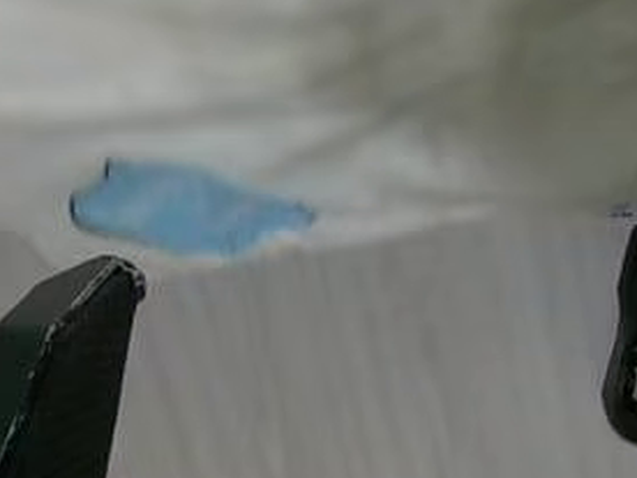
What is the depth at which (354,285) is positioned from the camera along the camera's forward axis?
69.6 centimetres

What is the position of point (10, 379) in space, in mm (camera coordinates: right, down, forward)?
(-26, 12, 81)

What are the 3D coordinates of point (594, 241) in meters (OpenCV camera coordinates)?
(0.189, 0.001, 0.642)

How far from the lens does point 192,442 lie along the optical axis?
0.77 m

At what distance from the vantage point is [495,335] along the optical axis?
0.68 meters

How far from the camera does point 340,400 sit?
0.73 metres

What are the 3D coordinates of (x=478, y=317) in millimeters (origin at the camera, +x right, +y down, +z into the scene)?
(115, 56, 679)

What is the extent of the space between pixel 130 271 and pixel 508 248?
570mm

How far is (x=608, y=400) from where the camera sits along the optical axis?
2.187ft

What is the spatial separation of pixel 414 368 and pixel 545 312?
0.349 feet

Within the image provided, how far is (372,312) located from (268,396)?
111 mm

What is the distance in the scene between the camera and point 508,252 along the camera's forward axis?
659 millimetres

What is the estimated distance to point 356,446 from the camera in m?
0.73

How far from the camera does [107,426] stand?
0.338 feet

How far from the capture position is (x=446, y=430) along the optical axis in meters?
0.71
